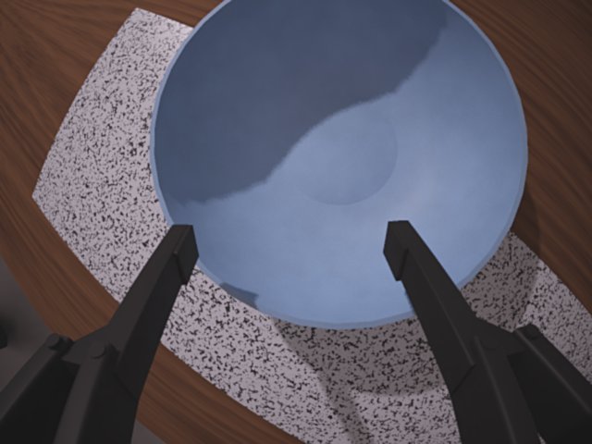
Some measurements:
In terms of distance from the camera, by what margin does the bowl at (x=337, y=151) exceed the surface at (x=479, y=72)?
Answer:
0.054 metres.
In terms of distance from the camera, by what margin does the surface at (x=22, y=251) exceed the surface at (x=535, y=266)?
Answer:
0.067 metres.
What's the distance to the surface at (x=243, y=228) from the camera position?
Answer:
0.164 metres.
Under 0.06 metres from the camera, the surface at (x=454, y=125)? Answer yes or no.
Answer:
No.
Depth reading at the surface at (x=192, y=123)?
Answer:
0.155 metres.
